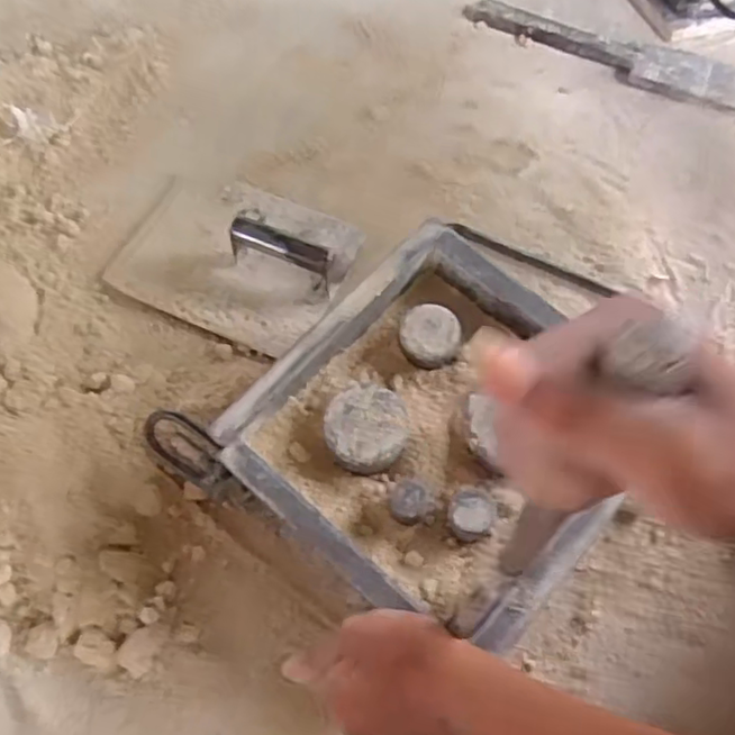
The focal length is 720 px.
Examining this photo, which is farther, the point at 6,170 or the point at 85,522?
the point at 6,170

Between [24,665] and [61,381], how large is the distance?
0.215 m

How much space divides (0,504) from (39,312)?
17.0cm

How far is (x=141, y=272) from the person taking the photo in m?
0.668

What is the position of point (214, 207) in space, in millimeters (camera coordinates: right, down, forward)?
(-152, -159, 710)

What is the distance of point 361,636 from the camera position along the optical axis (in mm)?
421

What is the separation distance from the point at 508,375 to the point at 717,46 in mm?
836

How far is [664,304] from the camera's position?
2.271 feet

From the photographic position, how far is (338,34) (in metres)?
0.831

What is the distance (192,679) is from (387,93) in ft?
2.029

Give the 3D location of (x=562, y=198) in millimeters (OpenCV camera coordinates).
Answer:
(200, -173, 736)

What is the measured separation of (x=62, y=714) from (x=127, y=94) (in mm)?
596

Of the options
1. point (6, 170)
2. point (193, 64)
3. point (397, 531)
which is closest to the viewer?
point (397, 531)

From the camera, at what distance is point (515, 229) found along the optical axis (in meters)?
0.718

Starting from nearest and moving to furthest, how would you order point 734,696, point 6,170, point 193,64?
point 734,696
point 6,170
point 193,64

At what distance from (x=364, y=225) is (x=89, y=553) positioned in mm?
389

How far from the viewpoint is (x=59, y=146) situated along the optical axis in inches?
28.45

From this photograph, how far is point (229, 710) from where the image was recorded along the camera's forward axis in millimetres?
517

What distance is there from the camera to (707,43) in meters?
0.848

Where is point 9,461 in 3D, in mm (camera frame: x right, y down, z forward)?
(-269, 71, 540)

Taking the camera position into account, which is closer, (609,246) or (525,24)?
(609,246)

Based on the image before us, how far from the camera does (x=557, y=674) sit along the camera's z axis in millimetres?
543
